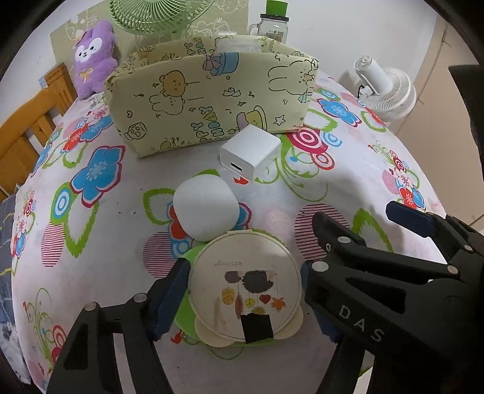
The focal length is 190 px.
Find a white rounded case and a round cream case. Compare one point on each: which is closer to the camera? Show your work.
White rounded case: pixel (205, 212), depth ≈ 13.1 cm
Round cream case: pixel (245, 287), depth ≈ 10.8 cm
Depths: 10.8 < 13.1
Answer: round cream case
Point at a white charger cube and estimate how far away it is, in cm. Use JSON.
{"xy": [249, 154], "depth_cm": 15.4}
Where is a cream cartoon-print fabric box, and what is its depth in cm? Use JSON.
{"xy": [211, 100], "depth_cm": 13.9}
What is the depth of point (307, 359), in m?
0.101
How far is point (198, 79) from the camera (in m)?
0.116
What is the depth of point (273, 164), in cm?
18.3
